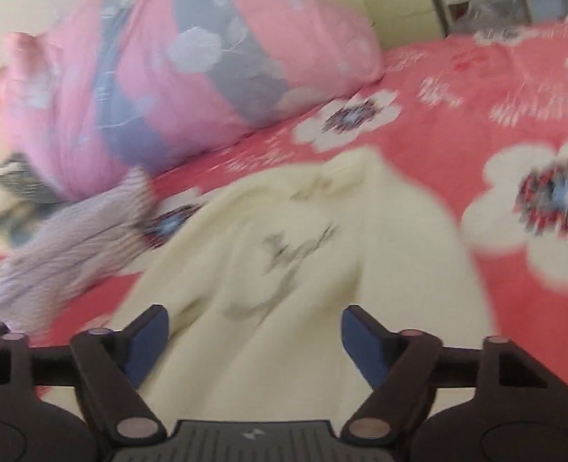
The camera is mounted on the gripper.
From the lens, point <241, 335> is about 366 millimetres away.
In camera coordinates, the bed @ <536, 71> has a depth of 613 millimetres.
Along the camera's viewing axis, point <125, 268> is 621 millimetres out.
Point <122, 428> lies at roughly 56 millimetres from the camera.
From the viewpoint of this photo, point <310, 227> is 480 millimetres away.
